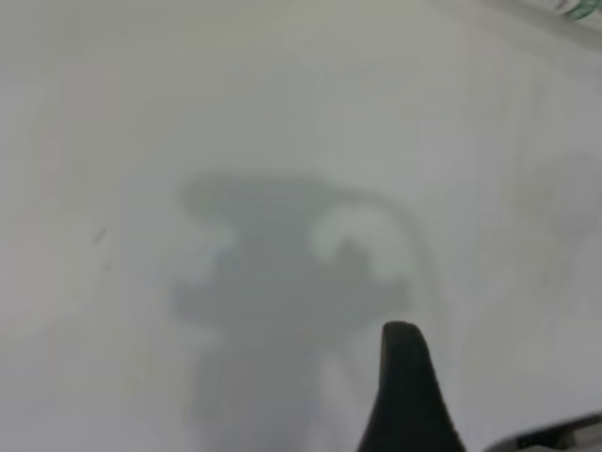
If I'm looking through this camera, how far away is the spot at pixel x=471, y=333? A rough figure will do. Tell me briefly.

Depth: 16 in.

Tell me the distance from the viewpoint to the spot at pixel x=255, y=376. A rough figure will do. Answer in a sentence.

It's roughly 16 in from the lens.

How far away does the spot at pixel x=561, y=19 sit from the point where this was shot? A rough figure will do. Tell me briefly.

Close to 16 in.

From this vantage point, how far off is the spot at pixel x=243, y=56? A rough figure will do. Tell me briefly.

16 in from the camera.

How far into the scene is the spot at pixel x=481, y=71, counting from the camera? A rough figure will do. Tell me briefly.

About 16 in from the camera.

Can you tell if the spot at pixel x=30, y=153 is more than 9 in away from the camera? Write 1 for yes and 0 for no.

1

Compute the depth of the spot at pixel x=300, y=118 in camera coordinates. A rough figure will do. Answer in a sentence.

It's roughly 16 in from the lens.

